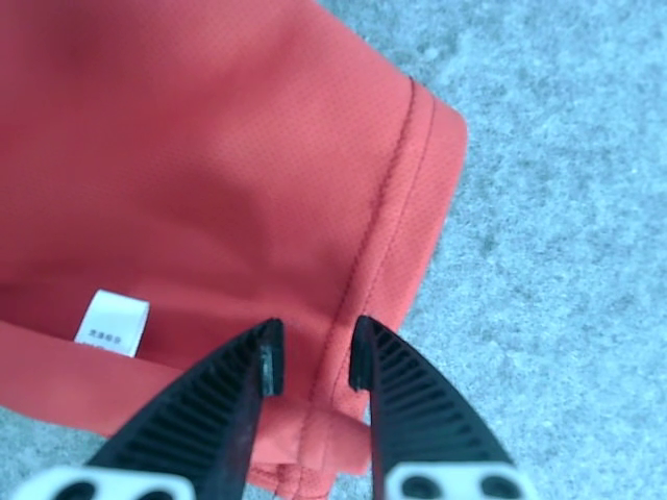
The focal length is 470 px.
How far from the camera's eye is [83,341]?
13.2cm

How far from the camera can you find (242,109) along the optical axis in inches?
5.00

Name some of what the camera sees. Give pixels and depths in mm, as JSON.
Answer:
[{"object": "red shirt", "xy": [210, 176], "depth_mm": 129}, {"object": "small white label", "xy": [113, 323], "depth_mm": 133}]

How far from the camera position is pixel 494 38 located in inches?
5.61

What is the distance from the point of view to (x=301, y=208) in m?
0.132

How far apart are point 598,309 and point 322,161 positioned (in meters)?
0.103

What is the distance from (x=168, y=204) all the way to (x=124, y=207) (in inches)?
0.48

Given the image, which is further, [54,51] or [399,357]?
[54,51]

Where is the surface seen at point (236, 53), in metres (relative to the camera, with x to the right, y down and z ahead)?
(-0.024, -0.050, 0.124)

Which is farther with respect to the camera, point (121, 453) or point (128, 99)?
point (128, 99)

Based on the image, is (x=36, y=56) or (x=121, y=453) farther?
(x=36, y=56)

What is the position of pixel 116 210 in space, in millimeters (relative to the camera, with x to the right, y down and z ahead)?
(-58, -10, 132)

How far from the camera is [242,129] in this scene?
4.98 inches

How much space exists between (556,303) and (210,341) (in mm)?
110

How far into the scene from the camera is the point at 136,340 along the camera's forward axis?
13.2 centimetres

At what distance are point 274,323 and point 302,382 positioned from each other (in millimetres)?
30

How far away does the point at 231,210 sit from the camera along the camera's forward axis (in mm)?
132

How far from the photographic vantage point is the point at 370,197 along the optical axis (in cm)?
13.3
